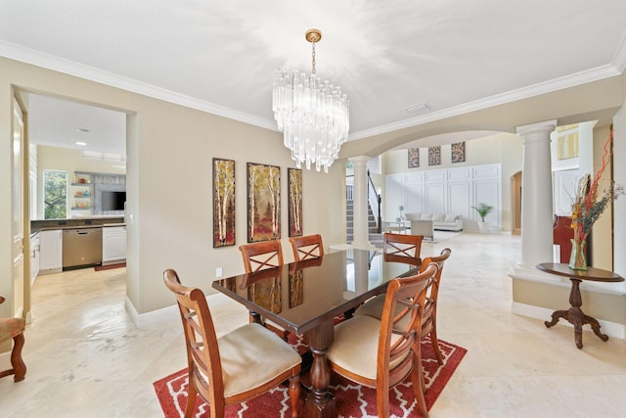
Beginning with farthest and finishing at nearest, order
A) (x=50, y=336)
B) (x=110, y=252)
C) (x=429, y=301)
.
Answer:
(x=110, y=252)
(x=50, y=336)
(x=429, y=301)

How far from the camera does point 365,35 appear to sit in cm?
178

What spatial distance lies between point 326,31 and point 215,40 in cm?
85

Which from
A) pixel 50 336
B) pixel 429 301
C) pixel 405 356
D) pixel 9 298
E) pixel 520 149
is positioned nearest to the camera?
pixel 405 356

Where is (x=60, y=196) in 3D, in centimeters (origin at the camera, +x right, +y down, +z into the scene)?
(-585, -29, 559)

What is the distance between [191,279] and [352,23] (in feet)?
9.91

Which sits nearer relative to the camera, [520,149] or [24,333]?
[24,333]

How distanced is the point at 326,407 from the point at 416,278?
86 cm

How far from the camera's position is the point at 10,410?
1.49 metres

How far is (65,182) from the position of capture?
5.60 metres

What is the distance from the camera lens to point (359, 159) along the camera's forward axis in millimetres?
4227

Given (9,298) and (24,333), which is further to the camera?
(24,333)

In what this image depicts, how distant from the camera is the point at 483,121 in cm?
292

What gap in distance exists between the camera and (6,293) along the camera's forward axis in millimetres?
1941

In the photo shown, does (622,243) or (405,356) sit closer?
(405,356)

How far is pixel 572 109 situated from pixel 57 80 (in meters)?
4.83

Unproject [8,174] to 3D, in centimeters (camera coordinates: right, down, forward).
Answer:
(-246, -28, 195)

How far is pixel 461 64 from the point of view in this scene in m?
2.18

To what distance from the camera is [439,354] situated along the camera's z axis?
1910 millimetres

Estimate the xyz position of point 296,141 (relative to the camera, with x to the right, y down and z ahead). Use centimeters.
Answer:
(-14, -57, 203)

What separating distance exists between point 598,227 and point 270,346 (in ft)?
14.2

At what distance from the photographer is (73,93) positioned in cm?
220

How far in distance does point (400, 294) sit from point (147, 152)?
280 centimetres
